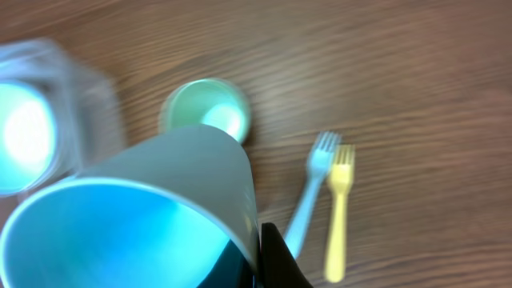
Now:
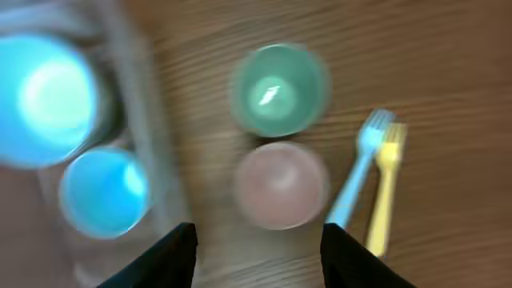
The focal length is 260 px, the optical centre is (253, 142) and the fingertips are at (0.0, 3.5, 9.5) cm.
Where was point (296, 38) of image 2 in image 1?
[245, 68]
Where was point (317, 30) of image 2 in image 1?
[264, 60]
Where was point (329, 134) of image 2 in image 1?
[282, 157]
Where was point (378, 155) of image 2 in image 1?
[328, 178]
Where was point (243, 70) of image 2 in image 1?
[171, 105]
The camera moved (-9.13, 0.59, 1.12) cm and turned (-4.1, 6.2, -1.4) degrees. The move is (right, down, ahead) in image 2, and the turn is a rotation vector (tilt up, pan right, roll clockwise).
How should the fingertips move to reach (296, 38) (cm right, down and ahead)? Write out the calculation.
Same point in image 1: (245, 68)
Lens distortion: small
With the camera's turn undone = (245, 68) rotated by (4.1, -6.2, 1.4) degrees = (218, 46)
Shift in x = 218 - 296 = -78 px
Pixels from centre = 218 - 253 = -35 px
Depth = (focal length * move right - pixels from centre * move ahead) / shift = (260 * (-9.13) - (-35) * 1.12) / (-78) = (-2373.8 - (-39.2)) / (-78) = -2334.6 / (-78) = 29.9 cm
Right of the camera = (x - centre x) * depth / focal length = (296 - 253) * 29.9 / 260 = 4.9 cm
Down from the camera = (y - centre y) * depth / focal length = (38 - 142) * 29.9 / 260 = -12.0 cm
Offset = (right, down, depth) - fingertips = (4.9, -12.0, 29.9) - (0.0, 3.5, 9.5) = (4.9, -15.5, 20.4) cm
Is that point where the fingertips would close? no
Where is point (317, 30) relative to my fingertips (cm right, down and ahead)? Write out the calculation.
Same point in image 1: (264, 60)
Lens distortion: small
With the camera's turn undone = (264, 60) rotated by (4.1, -6.2, 1.4) degrees = (238, 39)
Shift in x = 238 - 317 = -79 px
Pixels from centre = 238 - 253 = -15 px
Depth = (focal length * move right - pixels from centre * move ahead) / shift = (260 * (-9.13) - (-15) * 1.12) / (-79) = (-2373.8 - (-16.8)) / (-79) = -2357 / (-79) = 29.8 cm
Right of the camera = (x - centre x) * depth / focal length = (317 - 253) * 29.8 / 260 = 7.3 cm
Down from the camera = (y - centre y) * depth / focal length = (30 - 142) * 29.8 / 260 = -12.8 cm
Offset = (right, down, depth) - fingertips = (7.3, -12.8, 29.8) - (0.0, 3.5, 9.5) = (7.3, -16.3, 20.3) cm
Is that point where the fingertips would close? no
